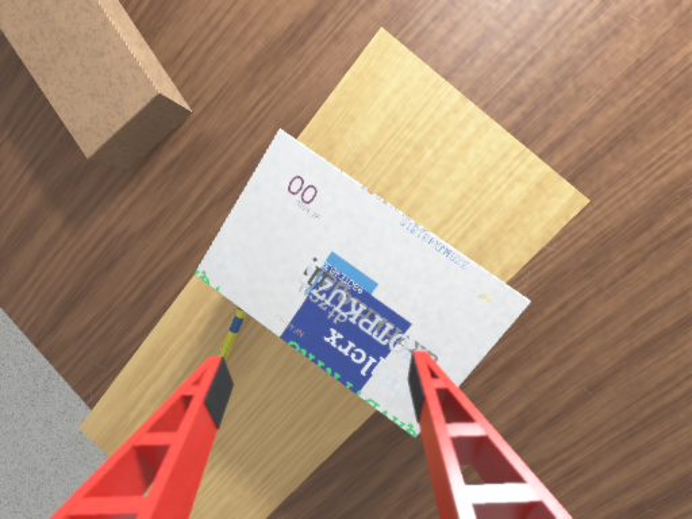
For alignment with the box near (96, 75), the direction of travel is left.
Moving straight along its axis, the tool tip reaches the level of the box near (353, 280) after 3.9 inches.
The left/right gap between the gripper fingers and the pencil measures 4.2 inches to the left.
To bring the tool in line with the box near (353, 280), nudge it right.
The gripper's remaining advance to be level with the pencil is 5.8 inches.
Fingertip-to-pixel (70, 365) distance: 16.5 inches.
